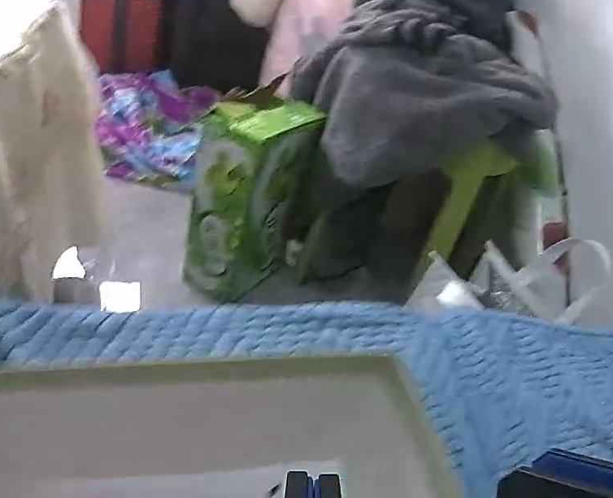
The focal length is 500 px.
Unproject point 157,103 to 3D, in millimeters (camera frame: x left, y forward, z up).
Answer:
(408, 1324, 420)

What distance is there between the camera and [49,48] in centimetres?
54.8

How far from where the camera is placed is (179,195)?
1.167 metres

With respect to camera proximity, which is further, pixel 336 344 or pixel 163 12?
pixel 163 12

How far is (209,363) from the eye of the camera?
0.667 ft

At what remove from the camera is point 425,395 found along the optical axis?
338 millimetres

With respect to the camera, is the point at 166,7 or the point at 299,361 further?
the point at 166,7

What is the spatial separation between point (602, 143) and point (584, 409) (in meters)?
0.588

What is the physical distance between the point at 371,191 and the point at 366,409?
0.695 metres

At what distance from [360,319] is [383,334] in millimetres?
21

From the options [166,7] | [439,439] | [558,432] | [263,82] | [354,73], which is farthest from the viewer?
[166,7]

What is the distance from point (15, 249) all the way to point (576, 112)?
0.921 meters

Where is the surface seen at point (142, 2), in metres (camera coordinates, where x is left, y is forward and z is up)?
(0.474, 1.315, 0.761)

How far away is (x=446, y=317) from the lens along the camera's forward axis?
414mm

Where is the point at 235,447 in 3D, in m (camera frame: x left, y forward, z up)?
(0.038, 0.249, -0.104)

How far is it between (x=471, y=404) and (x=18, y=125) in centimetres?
52.3

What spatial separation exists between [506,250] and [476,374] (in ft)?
1.794

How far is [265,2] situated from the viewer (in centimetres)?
106.4

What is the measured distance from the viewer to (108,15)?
131.7 centimetres

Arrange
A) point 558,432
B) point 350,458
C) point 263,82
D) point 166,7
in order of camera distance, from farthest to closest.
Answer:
point 166,7 → point 263,82 → point 558,432 → point 350,458

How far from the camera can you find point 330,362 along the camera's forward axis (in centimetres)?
21.7

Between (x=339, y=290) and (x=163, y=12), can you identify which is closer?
(x=339, y=290)

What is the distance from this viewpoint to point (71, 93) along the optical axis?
24.94 inches
